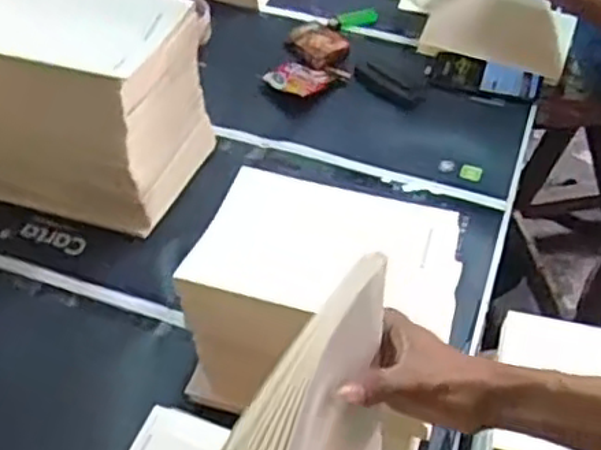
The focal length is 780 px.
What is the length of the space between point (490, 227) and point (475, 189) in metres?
0.06

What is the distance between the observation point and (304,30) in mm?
1212

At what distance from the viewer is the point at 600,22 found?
3.613ft

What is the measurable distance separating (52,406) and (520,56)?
1.07m

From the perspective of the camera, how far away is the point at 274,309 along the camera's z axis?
67.9 cm

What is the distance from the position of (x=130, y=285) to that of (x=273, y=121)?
0.32 metres

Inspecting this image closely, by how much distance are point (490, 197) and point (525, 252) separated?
92.7 centimetres

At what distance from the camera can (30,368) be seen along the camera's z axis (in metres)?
0.86

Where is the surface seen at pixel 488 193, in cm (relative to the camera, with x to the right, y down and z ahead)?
(25.0, -4.2, 101.9)

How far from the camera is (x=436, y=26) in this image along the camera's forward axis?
4.442 ft

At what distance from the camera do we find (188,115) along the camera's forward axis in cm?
98.2

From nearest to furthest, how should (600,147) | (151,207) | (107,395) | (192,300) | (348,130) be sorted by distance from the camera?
(192,300) → (107,395) → (151,207) → (348,130) → (600,147)

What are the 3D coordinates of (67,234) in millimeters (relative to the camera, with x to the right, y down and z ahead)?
(-279, 10, 971)

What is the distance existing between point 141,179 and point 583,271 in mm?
1419

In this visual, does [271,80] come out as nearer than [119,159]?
No

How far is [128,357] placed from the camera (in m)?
0.87

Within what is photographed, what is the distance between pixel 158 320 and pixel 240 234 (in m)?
0.17

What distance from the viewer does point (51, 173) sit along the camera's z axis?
38.03 inches

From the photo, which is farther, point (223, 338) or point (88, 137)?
point (88, 137)

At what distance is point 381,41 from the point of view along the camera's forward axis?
1.23 metres

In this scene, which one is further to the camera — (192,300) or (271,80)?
(271,80)

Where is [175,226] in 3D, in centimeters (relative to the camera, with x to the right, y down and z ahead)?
(-15.2, 0.0, 98.3)

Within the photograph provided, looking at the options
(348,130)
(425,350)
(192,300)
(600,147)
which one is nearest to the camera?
(425,350)
